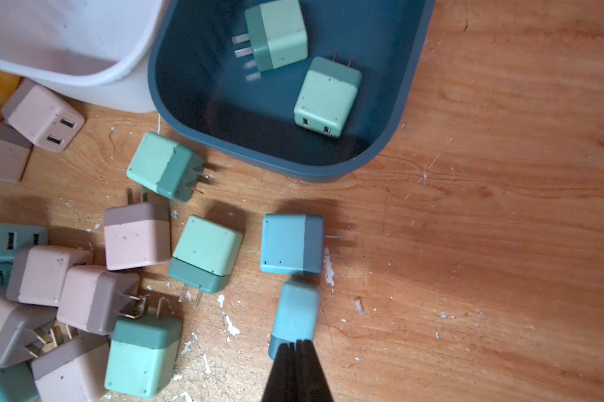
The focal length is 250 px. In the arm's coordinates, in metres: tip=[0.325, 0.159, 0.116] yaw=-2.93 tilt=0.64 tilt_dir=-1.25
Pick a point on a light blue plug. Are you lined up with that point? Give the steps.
Light blue plug: at (296, 313)
Where the gripper would land, going straight down: (305, 313)
Offset right in the image ≈ -0.005 m
Offset up in the image ≈ 0.000 m
Image right, in the arm's axes = (cos(yaw), sin(yaw)) = (cos(-2.93), sin(-2.93)) = (-0.978, -0.210)
Image up, in the arm's axes = (-sin(yaw), cos(yaw)) = (0.210, -0.978)
Move = offset right * image right + offset up * image up = -0.005 * (-0.978, -0.210) + 0.000 * (0.210, -0.978) = (0.005, 0.001) m
Target = tip + move = (0.325, 0.159) + (0.005, 0.001) = (0.330, 0.160) m
Length of the move = sqrt(0.005^2 + 0.001^2) = 0.005 m
Lined up (within 0.02 m)? 0.005 < 0.02, so yes
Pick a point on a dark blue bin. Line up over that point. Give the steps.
Dark blue bin: at (230, 113)
Where the gripper would land, going straight down: (305, 313)
Offset right in the image ≈ -0.067 m
Offset up in the image ≈ 0.153 m
Image right, in the arm's axes = (cos(yaw), sin(yaw)) = (cos(-2.93), sin(-2.93)) = (-0.978, -0.210)
Image up, in the arm's axes = (-sin(yaw), cos(yaw)) = (0.210, -0.978)
Move = offset right * image right + offset up * image up = -0.067 * (-0.978, -0.210) + 0.153 * (0.210, -0.978) = (0.098, -0.136) m
Target = tip + move = (0.325, 0.159) + (0.098, -0.136) = (0.423, 0.023) m
Length of the move = sqrt(0.098^2 + (-0.136)^2) = 0.168 m
Lined up before the move (within 0.02 m)? 0.168 >= 0.02, so no
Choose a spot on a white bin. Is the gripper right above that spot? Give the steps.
White bin: at (77, 43)
Where the gripper would land, going straight down: (305, 313)
Offset right in the image ≈ -0.227 m
Offset up in the image ≈ 0.228 m
Image right, in the arm's axes = (cos(yaw), sin(yaw)) = (cos(-2.93), sin(-2.93)) = (-0.978, -0.210)
Image up, in the arm's axes = (-sin(yaw), cos(yaw)) = (0.210, -0.978)
Move = offset right * image right + offset up * image up = -0.227 * (-0.978, -0.210) + 0.228 * (0.210, -0.978) = (0.270, -0.175) m
Target = tip + move = (0.325, 0.159) + (0.270, -0.175) = (0.595, -0.016) m
Length of the move = sqrt(0.270^2 + (-0.175)^2) = 0.322 m
Lined up (within 0.02 m)? 0.322 >= 0.02, so no
